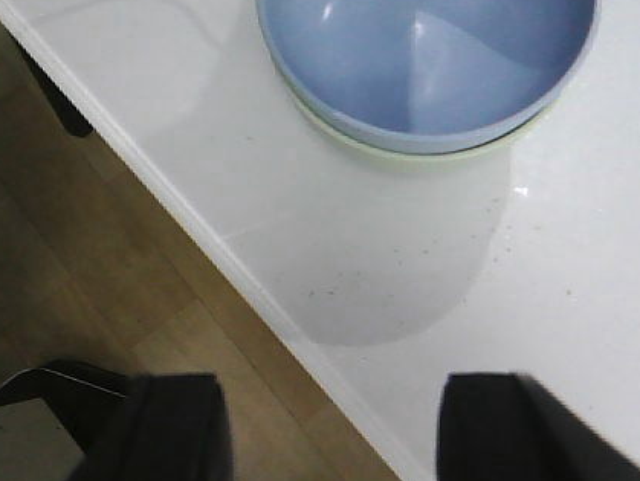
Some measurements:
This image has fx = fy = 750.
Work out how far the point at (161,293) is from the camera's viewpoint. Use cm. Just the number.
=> 120.3
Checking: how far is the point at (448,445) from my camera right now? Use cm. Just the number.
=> 10.7
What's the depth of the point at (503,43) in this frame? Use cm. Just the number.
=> 35.4
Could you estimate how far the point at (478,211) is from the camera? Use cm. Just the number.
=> 36.0
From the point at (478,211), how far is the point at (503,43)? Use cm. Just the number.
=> 8.0
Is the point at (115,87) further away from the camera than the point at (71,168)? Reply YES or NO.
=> NO
